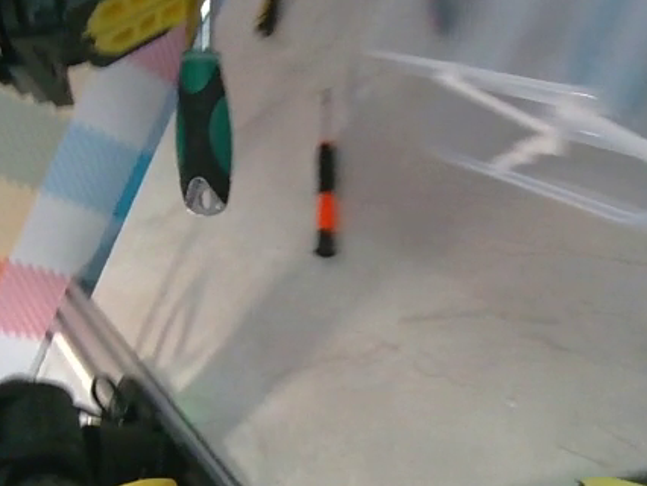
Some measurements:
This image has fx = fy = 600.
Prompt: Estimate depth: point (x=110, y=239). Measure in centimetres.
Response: 76.0 centimetres

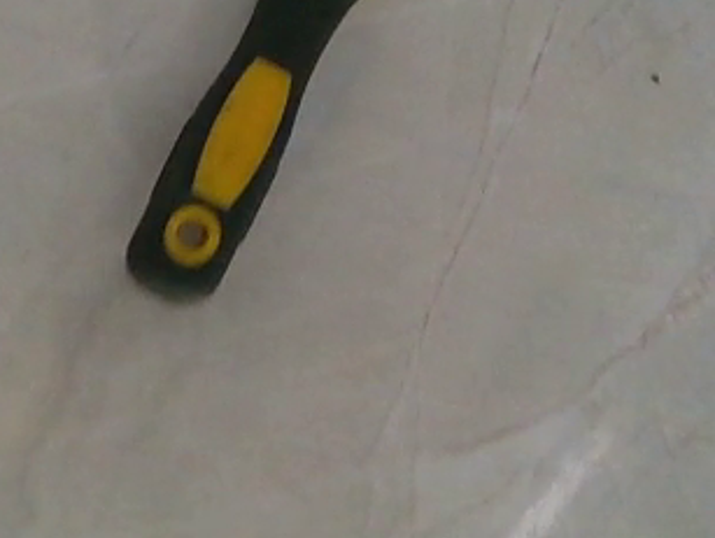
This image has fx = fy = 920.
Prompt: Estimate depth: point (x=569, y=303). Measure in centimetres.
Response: 16.7 centimetres

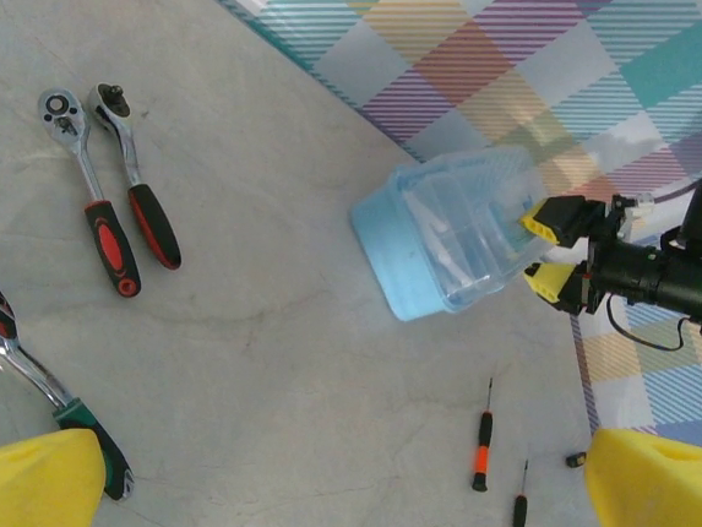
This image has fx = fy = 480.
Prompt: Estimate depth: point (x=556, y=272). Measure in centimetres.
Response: 58.0 centimetres

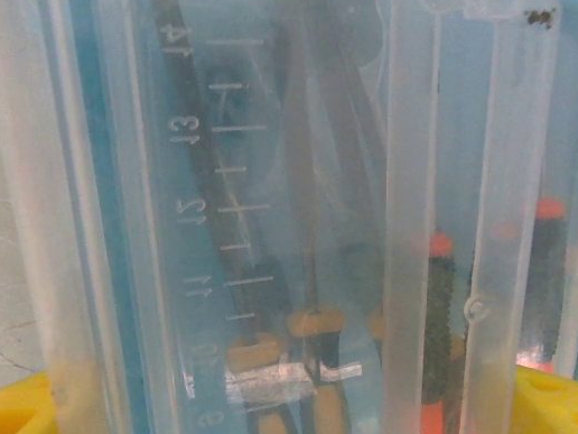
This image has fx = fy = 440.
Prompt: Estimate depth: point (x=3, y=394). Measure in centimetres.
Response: 7.5 centimetres

